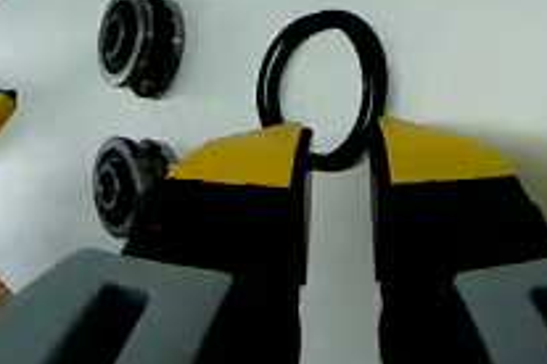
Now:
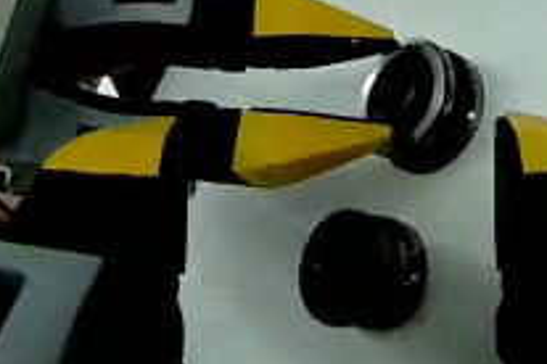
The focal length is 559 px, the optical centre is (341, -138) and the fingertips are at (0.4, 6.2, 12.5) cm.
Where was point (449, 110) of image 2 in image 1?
[151, 38]
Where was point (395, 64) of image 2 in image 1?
[110, 15]
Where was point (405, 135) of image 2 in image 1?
[126, 67]
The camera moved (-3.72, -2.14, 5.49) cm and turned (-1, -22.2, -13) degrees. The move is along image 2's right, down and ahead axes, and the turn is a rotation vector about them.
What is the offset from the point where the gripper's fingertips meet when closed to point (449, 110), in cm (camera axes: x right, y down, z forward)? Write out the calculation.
Match in image 1: (151, 38)
Lens distortion: too large to triangulate
Depth by eye ≈ 15.2 cm
Right of the camera ≈ 3.2 cm
Down from the camera ≈ 7.4 cm
Offset = (right, down, depth) − fingertips = (3.2, 7.4, 15.2) − (0.4, 6.2, 12.5) = (2.8, 1.2, 2.7) cm
If I closed now, would that point be between the fingertips? no
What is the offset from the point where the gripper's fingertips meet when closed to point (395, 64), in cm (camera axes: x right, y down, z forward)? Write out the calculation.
Match in image 1: (110, 15)
Lens distortion: noticeable, but triangulation still works here
Corrected for the turn = (110, 15) rotated by (1, 22.2, 13) degrees = (313, -35)
Parallax in y = -35 − 64 = -99 px
Pixels from centre = -35 − (-138) = 103 px
Depth = (focal length × move down − pixels from centre × move ahead) ÷ parallax = (559 × (-2.14) − 103 × 5.49) ÷ (-99) = (-1196.26 − 565.47) ÷ (-99) = -1761.73 ÷ (-99) = 17.8 cm
Right of the camera ≈ 1.8 cm
Down from the camera ≈ 6.8 cm
Offset = (right, down, depth) − fingertips = (1.8, 6.8, 17.8) − (0.4, 6.2, 12.5) = (1.4, 0.6, 5.3) cm
If I closed now, would that point be between the fingertips? no
